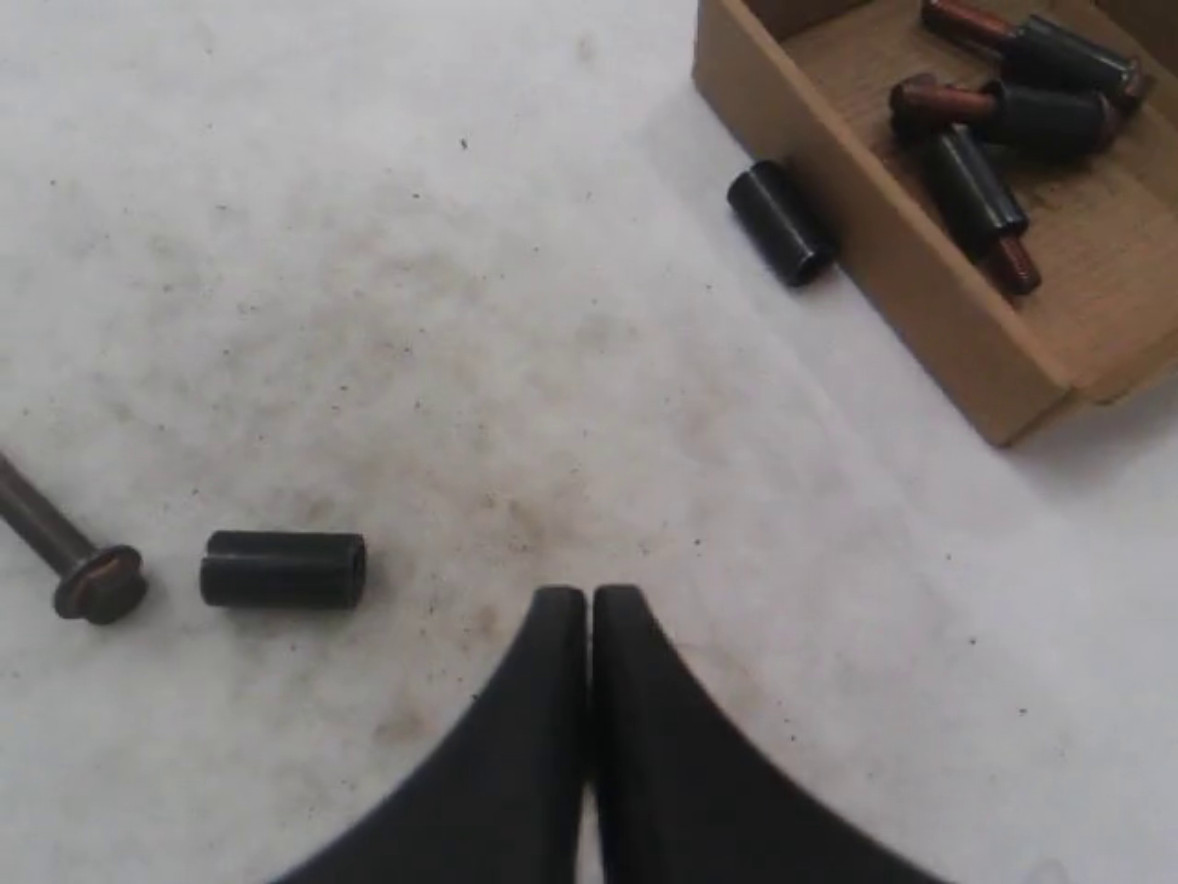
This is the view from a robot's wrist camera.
(1) Determine whether the spare sleeve at pixel 779,221 is narrower than 3 centimetres. (Y/N)
Solution: Y.
(2) So how long's the spare sleeve at pixel 779,221, in centimetres? Roughly is fine. Write numbers in words.
Solution: Four centimetres.
(3) Tell me how far it is between the spare sleeve at pixel 779,221 and the loose sleeve at pixel 284,571. Report lengths in centimetres. Roughly is fine. Write numbers in words.
Solution: Sixteen centimetres.
